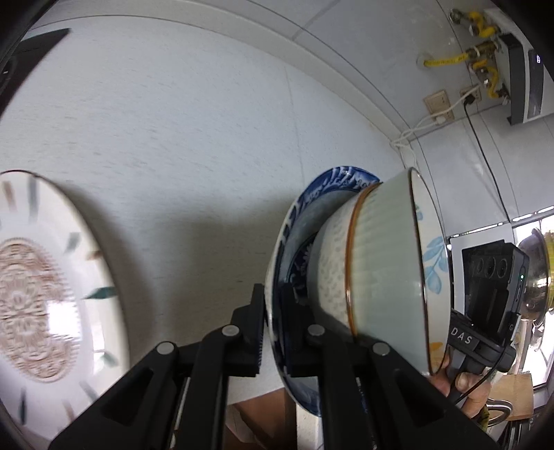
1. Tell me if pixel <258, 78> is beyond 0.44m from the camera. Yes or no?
no
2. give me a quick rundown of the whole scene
A wrist or handheld gripper camera looks down at a white surface, with bowls nested together near the black gripper fingers and a patterned plate at the left. Another handheld gripper device with a hand on it is visible at the right. Pale tiled wall and some yellow pipe fittings show at the upper right.
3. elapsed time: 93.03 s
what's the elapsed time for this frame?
93.03 s
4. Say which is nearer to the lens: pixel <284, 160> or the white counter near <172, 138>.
white counter near <172, 138>
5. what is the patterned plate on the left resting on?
the white countertop
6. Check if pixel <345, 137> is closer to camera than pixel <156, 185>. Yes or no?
no
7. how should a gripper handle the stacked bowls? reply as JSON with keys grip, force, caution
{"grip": "pinch the rim with one finger inside and one outside", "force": "light to moderate", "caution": "looks like breakable ceramic, so keep the stack level and avoid knocking it on the surface"}
